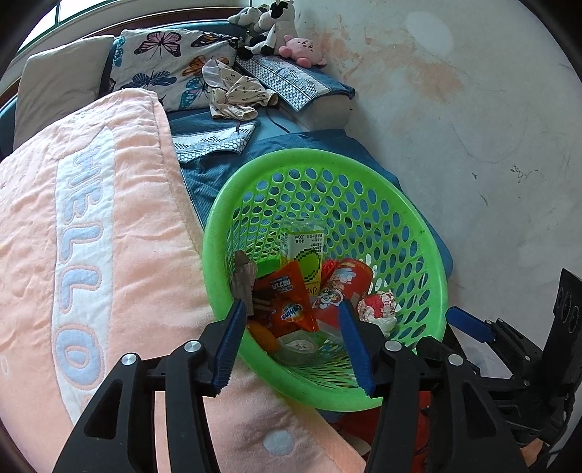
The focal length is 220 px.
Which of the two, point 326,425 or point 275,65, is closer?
point 326,425

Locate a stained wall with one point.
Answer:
[490, 127]

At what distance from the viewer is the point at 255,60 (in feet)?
2.519

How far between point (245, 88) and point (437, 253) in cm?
88.5

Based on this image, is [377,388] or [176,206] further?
[176,206]

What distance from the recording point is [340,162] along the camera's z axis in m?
0.256

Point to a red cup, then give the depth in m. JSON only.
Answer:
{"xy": [342, 287], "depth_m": 0.292}

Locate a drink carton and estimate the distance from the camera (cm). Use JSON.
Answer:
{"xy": [305, 254], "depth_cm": 29.9}

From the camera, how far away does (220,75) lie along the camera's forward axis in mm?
691

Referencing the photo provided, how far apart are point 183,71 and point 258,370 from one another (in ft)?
3.454

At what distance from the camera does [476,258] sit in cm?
61.0

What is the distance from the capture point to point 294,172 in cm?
24.7

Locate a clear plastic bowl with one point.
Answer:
(297, 344)

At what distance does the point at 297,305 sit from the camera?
0.263 metres

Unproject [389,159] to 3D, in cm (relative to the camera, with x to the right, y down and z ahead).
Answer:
(38.9, -34.7, 77.0)

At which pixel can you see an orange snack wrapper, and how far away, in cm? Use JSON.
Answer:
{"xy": [288, 298], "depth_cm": 26.7}

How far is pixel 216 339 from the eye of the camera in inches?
3.19

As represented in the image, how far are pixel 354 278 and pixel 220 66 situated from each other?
975mm

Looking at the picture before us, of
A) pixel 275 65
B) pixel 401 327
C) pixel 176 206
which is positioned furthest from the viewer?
pixel 275 65

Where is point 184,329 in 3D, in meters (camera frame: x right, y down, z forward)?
(-0.072, 0.056, 0.134)

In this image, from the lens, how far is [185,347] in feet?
0.234

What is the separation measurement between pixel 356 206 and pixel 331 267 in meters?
0.101

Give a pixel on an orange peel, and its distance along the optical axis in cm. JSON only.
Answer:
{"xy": [262, 336], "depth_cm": 24.8}
